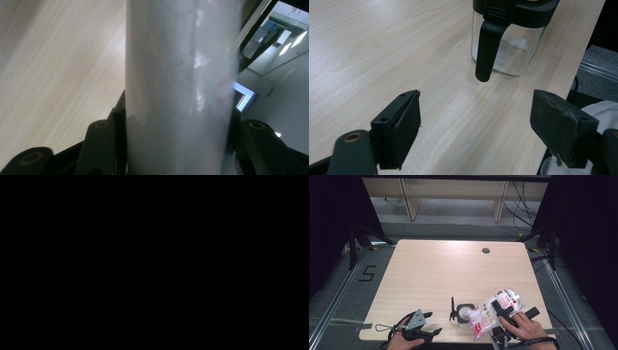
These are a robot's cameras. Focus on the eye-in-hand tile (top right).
Prompt: Please tell me the depth of the spot at pixel (553,25) as seen from the camera.
Response: ~0.262 meters

Prompt: Please tell me the depth of the spot at pixel (461,12) as seen from the camera.
Response: ~0.288 meters

Prompt: Please tell me the depth of the spot at pixel (461,110) as seen from the camera.
Response: ~0.164 meters

Prompt: Please tell me the depth of the spot at pixel (328,23) as seen from the camera.
Response: ~0.265 meters

Prompt: Please tell me the depth of the spot at pixel (528,96) as seen from the camera.
Response: ~0.175 meters

Prompt: Please tell me the depth of the spot at pixel (316,81) as seen from the camera.
Response: ~0.187 meters

Prompt: What distance separates the spot at pixel (328,23) from the spot at pixel (553,25)?
Response: ~0.377 meters

Prompt: Where along the depth axis is the spot at pixel (468,110), counting from the camera?
Response: ~0.164 meters

